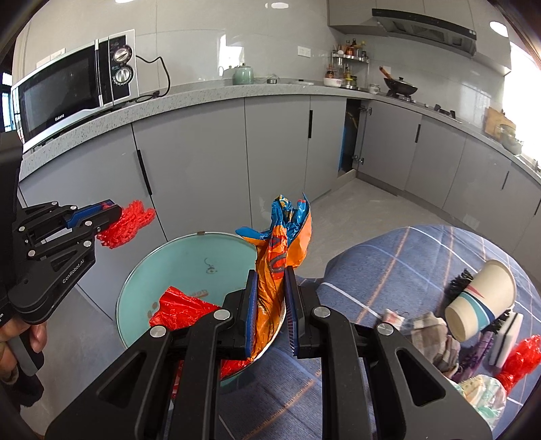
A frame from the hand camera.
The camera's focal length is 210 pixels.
Query: What's the range from the camera to the teal bin near (189, 257)?
Result: Around 32.0 centimetres.
Query: What's the distance between the surface at (415, 145) and the snack wrapper near (281, 250)?
Result: My estimate is 166.1 centimetres.
Query: Please tell me the depth of the snack wrapper near (281, 250) as seen from the camera.
Result: Approximately 11.5 centimetres.
Query: does the surface at (415, 145) sit further than 200 centimetres away from the lens
(yes/no)
Result: no
Query: closest to cam between the surface at (422, 133) and the surface at (289, 256)?
Result: The closer one is the surface at (289, 256).
Query: What's the depth of the surface at (248, 174) in this frame?
Result: Maybe 82.9 centimetres.
Query: For the surface at (311, 377) and the surface at (376, 346), which is farther from the camera?
Result: My answer is the surface at (311, 377).
